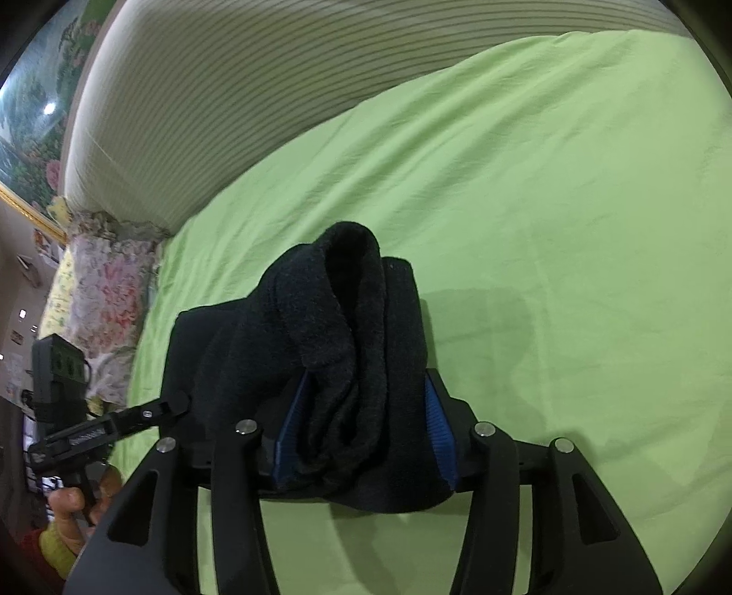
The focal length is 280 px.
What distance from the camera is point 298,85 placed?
0.230m

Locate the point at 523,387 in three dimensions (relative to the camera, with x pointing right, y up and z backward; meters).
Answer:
(0.075, -0.040, -0.115)

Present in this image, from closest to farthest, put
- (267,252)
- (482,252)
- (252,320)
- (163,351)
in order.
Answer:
(252,320), (482,252), (267,252), (163,351)

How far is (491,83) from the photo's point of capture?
6.55 inches

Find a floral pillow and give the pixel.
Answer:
(105, 284)

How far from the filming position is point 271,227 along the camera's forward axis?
258mm

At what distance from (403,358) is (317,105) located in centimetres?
29.0

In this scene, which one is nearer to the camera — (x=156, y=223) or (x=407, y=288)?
(x=407, y=288)

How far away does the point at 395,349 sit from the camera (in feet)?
0.376

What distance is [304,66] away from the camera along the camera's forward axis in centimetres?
20.9

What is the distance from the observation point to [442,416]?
0.086 m

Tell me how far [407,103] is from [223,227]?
0.255 m

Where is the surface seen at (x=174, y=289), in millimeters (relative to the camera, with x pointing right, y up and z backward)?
(-299, 21, -372)

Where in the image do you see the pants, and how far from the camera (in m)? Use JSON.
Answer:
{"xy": [348, 321], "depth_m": 0.115}

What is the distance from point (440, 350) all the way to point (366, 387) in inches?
2.28

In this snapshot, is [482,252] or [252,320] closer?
[252,320]

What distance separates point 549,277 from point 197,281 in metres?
0.379

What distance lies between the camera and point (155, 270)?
45.4 centimetres

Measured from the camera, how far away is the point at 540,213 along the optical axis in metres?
0.133
